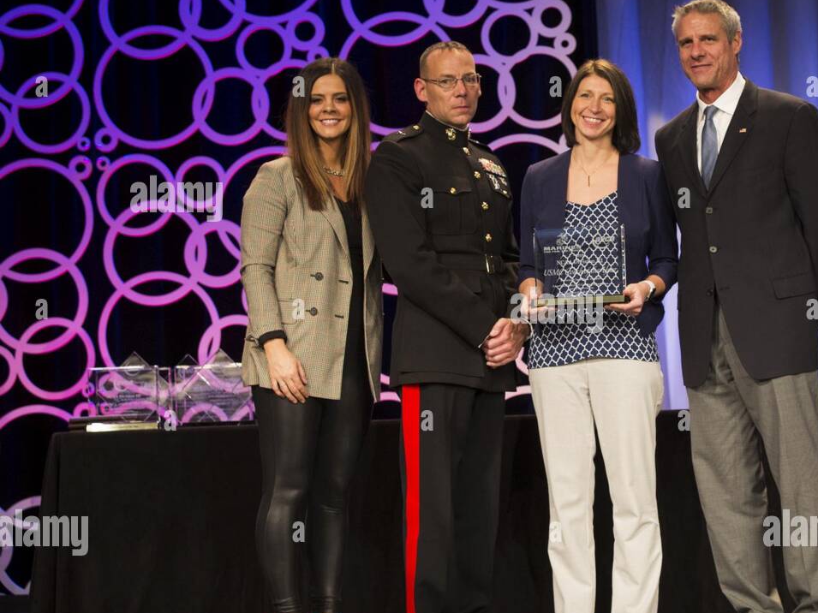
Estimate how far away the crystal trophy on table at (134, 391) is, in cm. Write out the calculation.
Opposite edges: (88, 385), (170, 385)
True span ~ 29.7 cm
Span in the image = 170 - 88 = 82 px
Focal length ~ 1250 px
Depth = focal length * true span / span in the image = 1250 * 29.7 / 82 = 452.7 cm
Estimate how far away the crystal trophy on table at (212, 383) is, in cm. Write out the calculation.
Opposite edges: (171, 390), (250, 389)
True span ~ 29.0 cm
Span in the image = sqrt((250 - 171)**2 + (390 - 389)**2) = 79 px
Depth = focal length * true span / span in the image = 1250 * 29.0 / 79 = 458.9 cm
